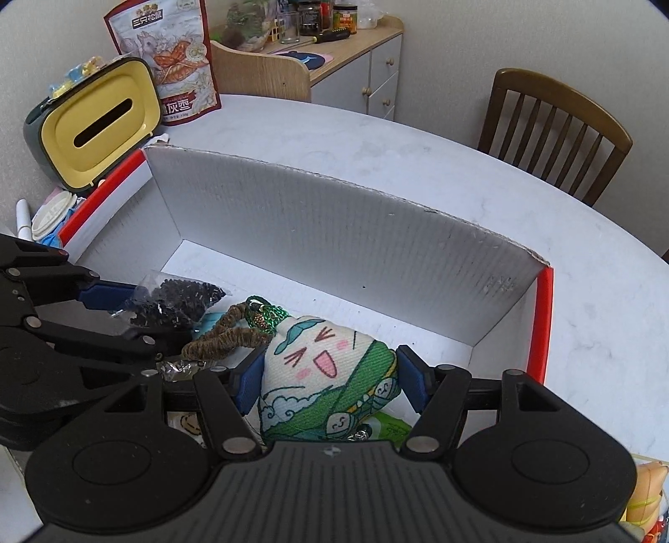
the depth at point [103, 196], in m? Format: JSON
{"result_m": 0.169}
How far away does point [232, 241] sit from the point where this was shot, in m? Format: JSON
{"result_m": 0.241}
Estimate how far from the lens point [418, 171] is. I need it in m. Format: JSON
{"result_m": 0.328}
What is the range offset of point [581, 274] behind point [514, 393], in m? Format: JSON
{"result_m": 0.181}
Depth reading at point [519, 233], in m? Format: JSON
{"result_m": 0.279}
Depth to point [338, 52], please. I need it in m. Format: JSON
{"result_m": 0.514}
